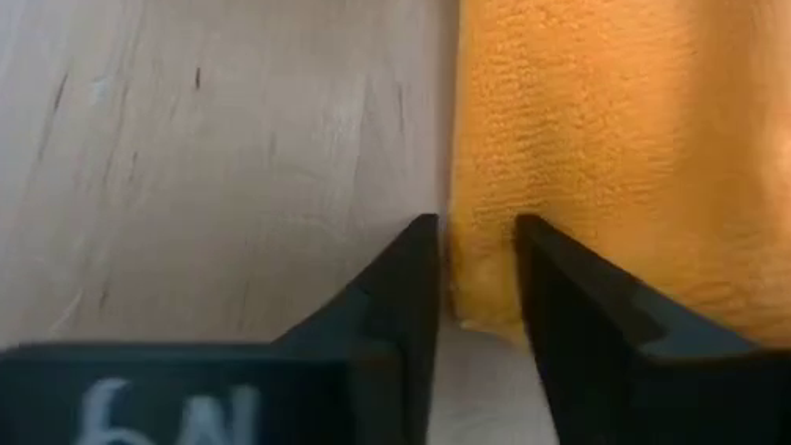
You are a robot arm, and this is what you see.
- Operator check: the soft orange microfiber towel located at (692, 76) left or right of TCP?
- Right.
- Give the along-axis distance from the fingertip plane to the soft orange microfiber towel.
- 0.4 inches.
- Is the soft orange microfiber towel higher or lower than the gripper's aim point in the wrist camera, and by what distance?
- 1.4 inches up.
